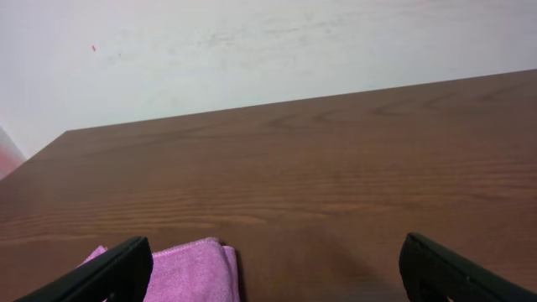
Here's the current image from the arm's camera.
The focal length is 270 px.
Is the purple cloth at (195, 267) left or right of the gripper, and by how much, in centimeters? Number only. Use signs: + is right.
-6.8
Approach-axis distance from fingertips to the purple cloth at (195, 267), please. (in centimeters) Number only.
10.4
